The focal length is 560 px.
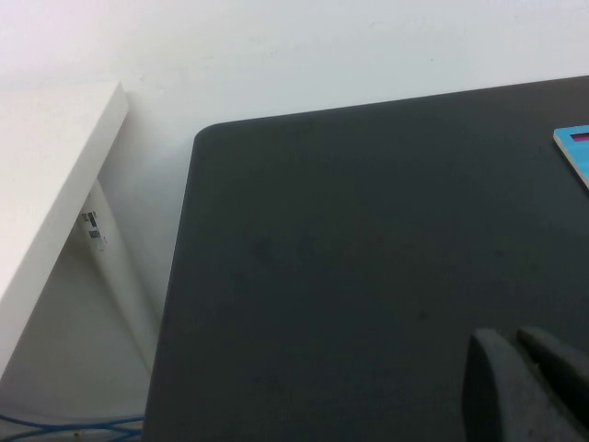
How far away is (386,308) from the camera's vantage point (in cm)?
37.1

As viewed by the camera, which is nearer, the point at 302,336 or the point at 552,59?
the point at 302,336

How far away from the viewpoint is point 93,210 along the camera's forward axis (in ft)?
1.873

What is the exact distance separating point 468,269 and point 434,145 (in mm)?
159

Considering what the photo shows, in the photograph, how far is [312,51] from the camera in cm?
54.9

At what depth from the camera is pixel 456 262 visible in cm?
39.5

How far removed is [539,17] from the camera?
0.532 m

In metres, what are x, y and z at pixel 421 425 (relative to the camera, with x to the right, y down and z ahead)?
(0.067, 0.108, 0.304)

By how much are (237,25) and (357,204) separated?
0.706ft

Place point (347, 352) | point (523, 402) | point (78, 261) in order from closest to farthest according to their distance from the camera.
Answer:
point (523, 402), point (347, 352), point (78, 261)

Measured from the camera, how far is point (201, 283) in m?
0.409

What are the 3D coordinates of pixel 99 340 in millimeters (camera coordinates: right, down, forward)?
(-271, 157, 777)

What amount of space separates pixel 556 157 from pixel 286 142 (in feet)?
0.787

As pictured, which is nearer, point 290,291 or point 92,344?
point 290,291

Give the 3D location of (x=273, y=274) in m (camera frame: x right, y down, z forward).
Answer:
(-0.016, 0.036, 0.407)

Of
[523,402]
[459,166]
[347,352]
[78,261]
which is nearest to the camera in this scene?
[523,402]

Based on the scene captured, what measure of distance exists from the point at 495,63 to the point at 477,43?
1.16 inches

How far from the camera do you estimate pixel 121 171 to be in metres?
0.634

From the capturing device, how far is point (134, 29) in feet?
1.752

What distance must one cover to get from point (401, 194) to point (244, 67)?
0.214 m

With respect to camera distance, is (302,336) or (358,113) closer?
(302,336)

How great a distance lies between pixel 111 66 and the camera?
0.557 meters

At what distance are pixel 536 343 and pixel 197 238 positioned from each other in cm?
36.5
